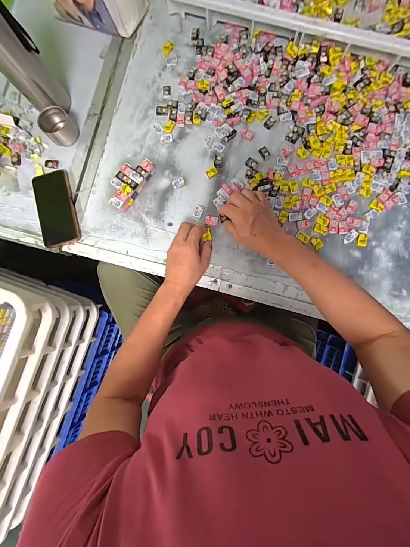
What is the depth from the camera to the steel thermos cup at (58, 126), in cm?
51.9
